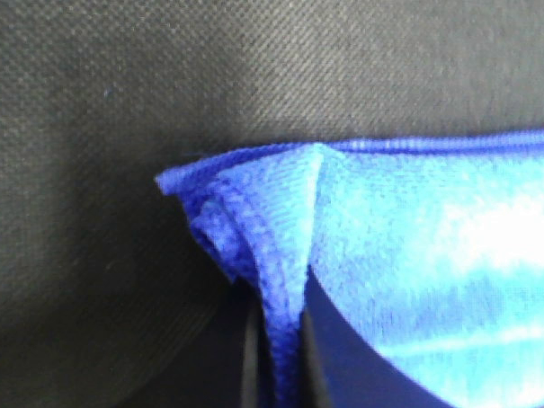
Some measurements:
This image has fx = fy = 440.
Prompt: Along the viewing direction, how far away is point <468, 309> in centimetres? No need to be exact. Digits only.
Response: 15

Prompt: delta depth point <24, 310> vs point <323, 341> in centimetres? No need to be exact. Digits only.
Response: 2

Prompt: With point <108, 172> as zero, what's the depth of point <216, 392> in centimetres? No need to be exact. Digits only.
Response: -4

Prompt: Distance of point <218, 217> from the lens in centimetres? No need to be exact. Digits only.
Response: 10

